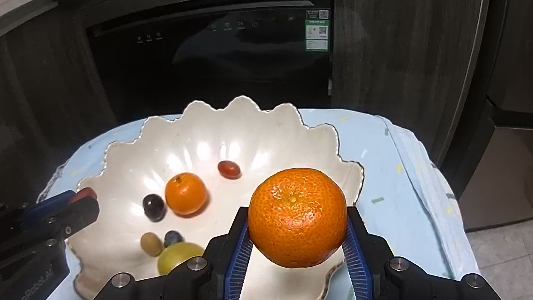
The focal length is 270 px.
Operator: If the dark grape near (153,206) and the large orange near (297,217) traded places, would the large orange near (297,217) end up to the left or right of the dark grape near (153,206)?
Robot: Left
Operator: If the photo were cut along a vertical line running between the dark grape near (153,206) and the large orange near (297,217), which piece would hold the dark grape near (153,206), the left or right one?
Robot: Left
